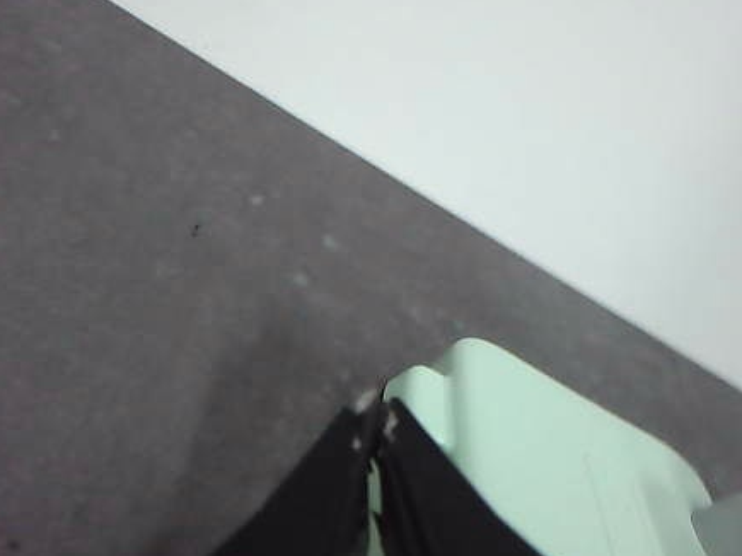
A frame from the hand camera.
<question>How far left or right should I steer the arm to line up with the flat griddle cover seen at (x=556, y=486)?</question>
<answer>Probably 7.8 cm to the right.</answer>
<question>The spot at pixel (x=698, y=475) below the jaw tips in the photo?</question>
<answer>Yes.</answer>
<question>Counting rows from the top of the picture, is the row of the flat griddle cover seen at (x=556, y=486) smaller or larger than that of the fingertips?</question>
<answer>The row number is larger for the flat griddle cover seen at (x=556, y=486).</answer>
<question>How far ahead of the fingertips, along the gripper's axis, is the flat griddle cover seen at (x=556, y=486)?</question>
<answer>Close to 15.8 cm.</answer>
